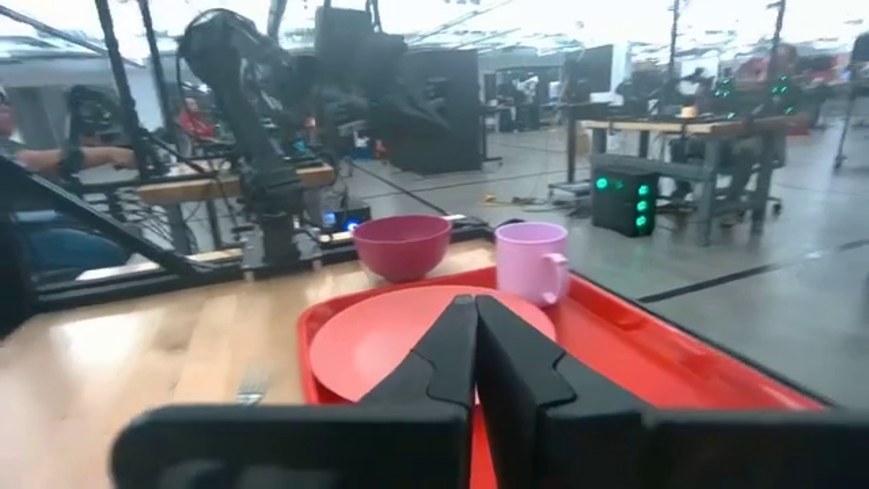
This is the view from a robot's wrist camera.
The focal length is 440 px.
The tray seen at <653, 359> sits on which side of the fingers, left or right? right
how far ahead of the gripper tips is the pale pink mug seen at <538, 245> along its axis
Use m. about 0.376 meters
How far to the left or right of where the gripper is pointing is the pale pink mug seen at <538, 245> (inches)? right 4.3 inches
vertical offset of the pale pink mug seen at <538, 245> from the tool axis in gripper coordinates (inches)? down 4.9 inches
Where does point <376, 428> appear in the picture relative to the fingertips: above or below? below
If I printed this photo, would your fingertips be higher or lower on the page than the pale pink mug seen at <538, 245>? lower
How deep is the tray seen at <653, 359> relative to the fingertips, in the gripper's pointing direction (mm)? about 258 millimeters
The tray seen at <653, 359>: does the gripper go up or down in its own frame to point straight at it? down
